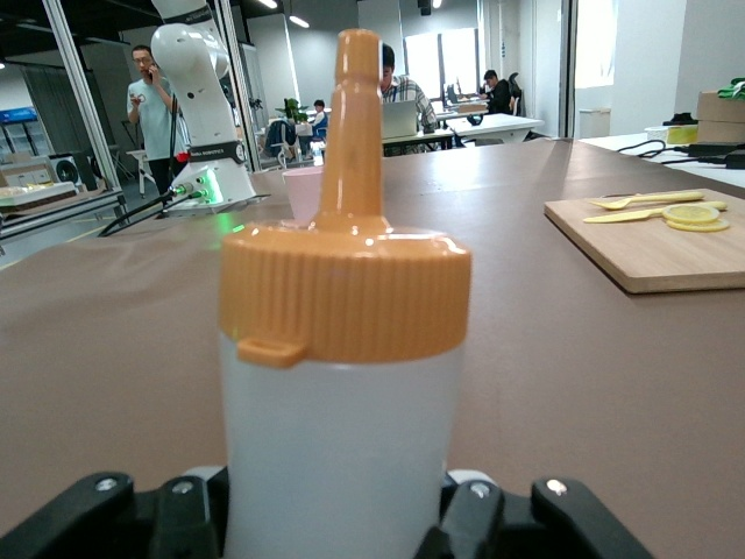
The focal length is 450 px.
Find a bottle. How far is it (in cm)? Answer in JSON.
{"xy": [345, 308], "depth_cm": 9.2}
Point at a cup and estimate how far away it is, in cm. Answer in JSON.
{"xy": [304, 181], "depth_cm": 52.2}
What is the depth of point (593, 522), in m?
0.098
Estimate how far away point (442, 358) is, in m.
0.103
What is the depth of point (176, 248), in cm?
76.7
